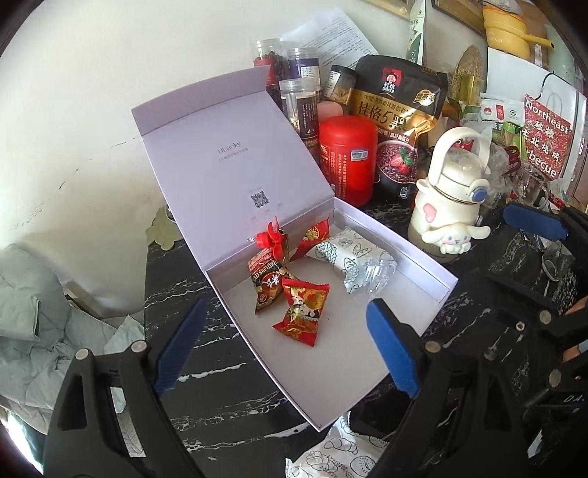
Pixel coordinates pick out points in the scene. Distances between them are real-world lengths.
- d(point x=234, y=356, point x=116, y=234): 0.48 m.
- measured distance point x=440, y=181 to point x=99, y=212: 0.69 m.
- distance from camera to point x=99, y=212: 0.42 m.
